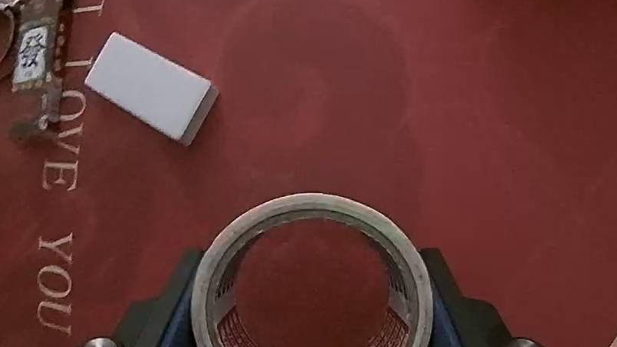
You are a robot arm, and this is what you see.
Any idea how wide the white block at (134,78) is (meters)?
0.023 meters
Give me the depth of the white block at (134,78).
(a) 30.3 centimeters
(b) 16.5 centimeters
b
